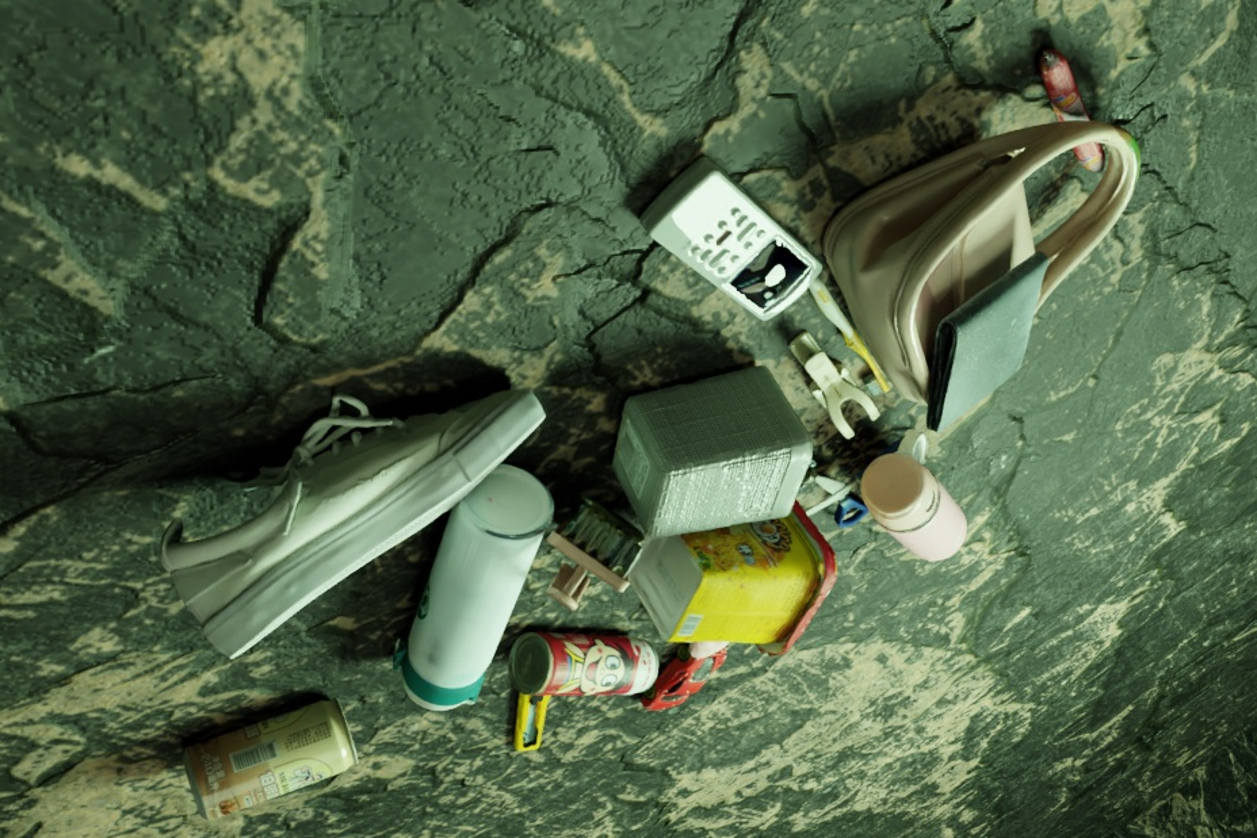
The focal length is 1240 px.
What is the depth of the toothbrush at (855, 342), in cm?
94.1
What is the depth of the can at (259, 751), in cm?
94.9
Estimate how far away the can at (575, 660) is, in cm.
108.8
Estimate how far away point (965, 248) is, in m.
0.845
